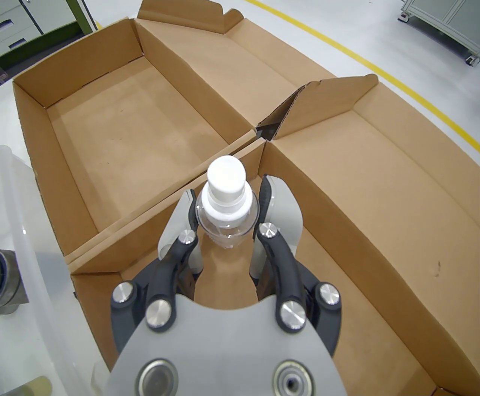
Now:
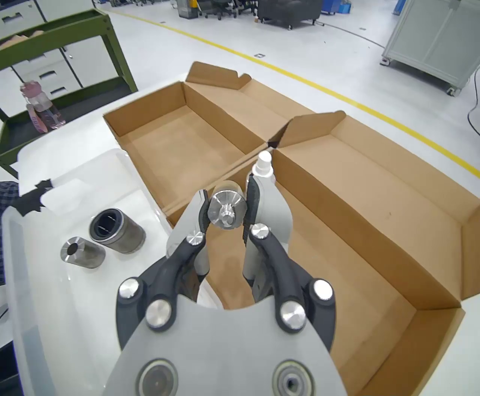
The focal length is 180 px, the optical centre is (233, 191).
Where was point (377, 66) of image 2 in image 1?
[395, 22]
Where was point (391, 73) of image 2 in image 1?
[409, 31]
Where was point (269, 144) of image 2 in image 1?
[259, 133]
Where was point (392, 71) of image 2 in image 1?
[409, 29]
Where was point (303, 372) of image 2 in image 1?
on the gripper
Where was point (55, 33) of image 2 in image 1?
out of view
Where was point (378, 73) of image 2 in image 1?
[394, 30]
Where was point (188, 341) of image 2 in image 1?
on the gripper
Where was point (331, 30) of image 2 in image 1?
out of view
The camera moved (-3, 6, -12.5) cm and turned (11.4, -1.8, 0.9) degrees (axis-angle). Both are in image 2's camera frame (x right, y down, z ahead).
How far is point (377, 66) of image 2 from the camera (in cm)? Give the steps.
Same point in image 1: (395, 22)
Lens distortion: too large to triangulate
Depth by eye ≈ 207.2 cm
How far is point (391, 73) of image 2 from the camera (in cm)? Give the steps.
Same point in image 1: (409, 31)
Lens distortion: too large to triangulate
Depth by eye ≈ 198.0 cm
